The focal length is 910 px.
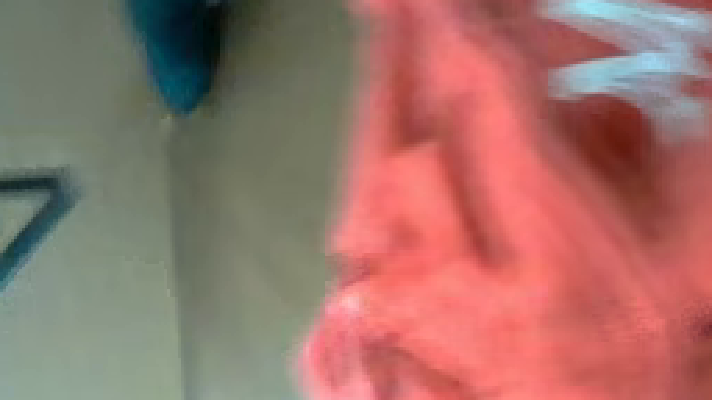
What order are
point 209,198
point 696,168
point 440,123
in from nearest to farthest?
point 696,168, point 440,123, point 209,198

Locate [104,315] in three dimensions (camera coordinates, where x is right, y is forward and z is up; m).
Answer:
(-0.263, 1.035, -0.126)

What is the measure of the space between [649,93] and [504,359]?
0.099m

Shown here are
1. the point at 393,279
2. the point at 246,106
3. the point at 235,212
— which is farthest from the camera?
the point at 235,212

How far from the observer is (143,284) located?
3.422ft

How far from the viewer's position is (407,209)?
286 millimetres

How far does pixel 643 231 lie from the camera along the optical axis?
190mm

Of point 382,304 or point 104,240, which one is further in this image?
point 104,240

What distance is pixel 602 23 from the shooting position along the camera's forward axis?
203 millimetres

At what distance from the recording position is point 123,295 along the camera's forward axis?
3.406ft

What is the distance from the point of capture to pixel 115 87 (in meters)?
0.994

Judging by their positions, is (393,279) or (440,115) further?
(393,279)

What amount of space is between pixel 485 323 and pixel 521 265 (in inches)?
1.11

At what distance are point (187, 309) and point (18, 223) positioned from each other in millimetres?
523

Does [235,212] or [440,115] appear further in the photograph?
[235,212]

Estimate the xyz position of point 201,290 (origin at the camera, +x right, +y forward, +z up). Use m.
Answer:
(-0.137, 0.873, -0.085)

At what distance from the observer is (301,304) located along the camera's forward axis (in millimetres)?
550

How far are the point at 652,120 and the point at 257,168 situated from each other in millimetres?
451

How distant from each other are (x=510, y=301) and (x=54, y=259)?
83.0cm

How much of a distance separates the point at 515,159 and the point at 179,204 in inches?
29.25

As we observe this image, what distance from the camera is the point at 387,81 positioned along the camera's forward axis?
0.295m

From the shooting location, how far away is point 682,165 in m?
0.177

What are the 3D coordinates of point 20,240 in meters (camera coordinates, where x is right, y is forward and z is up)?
(-0.155, 0.469, -0.020)
